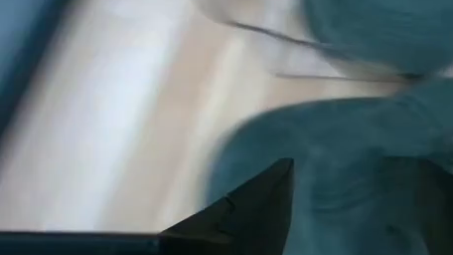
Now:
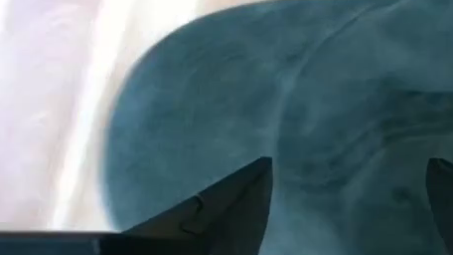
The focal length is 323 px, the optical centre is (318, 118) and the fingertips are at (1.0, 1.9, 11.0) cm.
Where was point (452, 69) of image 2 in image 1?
[410, 143]
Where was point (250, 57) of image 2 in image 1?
[293, 136]
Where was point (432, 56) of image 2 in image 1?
[399, 135]
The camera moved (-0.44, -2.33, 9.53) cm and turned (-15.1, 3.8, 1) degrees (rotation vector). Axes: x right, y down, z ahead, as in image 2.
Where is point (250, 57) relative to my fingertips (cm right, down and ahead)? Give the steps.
Match in image 1: (293, 136)
Lens distortion: small
With the camera's turn undone = (293, 136) rotated by (15.1, -3.8, -1) degrees = (270, 50)
Shift in x = 270 - 250 = 20 px
Pixels from centre = 270 - 318 = -48 px
Depth = (focal length × move right - pixels from centre × move ahead) / shift = (323 × (-0.44) - (-48) × 9.53) / 20 = (-142.12 - (-457.44)) / 20 = 315.32 / 20 = 15.8 cm
Right of the camera = (x - centre x) × depth / focal length = (250 - 318) × 15.8 / 323 = -3.3 cm
Down from the camera = (y - centre y) × depth / focal length = (57 - 118) × 15.8 / 323 = -3.0 cm
Offset = (right, down, depth) - fingertips = (-3.3, -3.0, 15.8) - (1.0, 1.9, 11.0) = (-4.3, -4.9, 4.8) cm
Would the fingertips close on that exact spot? no
